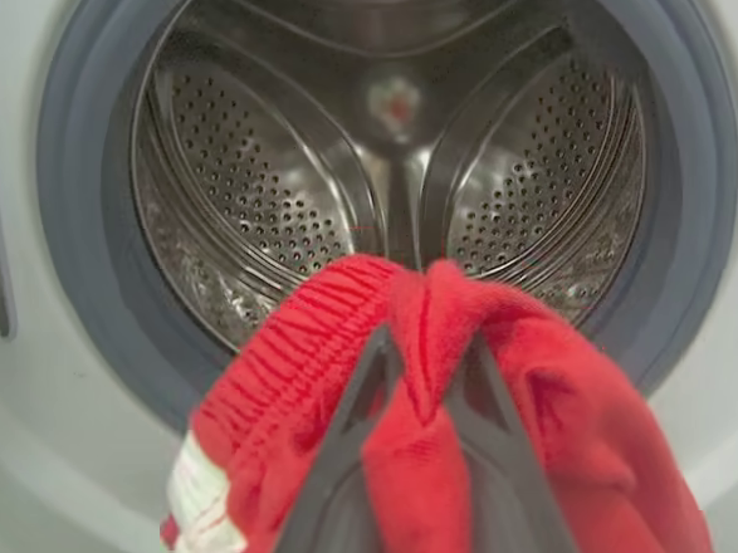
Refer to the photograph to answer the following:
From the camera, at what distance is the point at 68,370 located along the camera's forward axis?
1.181 ft

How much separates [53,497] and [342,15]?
481 millimetres

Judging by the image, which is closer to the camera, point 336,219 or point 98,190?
point 98,190

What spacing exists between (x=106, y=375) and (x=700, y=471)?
356 mm

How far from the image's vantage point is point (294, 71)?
0.648m

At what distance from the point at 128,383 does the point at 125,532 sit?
107 mm

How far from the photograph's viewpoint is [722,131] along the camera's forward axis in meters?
0.276

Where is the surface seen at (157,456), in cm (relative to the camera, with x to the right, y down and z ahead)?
(-12.6, 10.9, 38.5)

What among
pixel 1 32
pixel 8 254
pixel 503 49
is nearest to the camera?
pixel 1 32

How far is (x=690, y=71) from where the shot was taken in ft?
0.871

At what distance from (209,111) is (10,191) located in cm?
38.3

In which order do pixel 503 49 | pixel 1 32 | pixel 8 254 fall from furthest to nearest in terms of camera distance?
1. pixel 503 49
2. pixel 8 254
3. pixel 1 32

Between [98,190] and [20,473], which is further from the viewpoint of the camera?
[20,473]

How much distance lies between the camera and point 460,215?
2.338 ft

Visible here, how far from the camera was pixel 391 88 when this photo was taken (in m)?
0.653

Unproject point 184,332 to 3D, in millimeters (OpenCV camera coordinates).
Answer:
(-117, 37, 412)

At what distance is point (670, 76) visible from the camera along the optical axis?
0.268 m

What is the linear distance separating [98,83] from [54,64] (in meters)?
0.019

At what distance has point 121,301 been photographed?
339mm

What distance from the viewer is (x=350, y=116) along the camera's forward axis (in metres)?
0.667

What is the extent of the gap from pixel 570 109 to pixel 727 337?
39.7 centimetres

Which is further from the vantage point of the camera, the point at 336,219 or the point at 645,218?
the point at 336,219

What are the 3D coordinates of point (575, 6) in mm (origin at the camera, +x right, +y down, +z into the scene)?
(100, -132, 299)
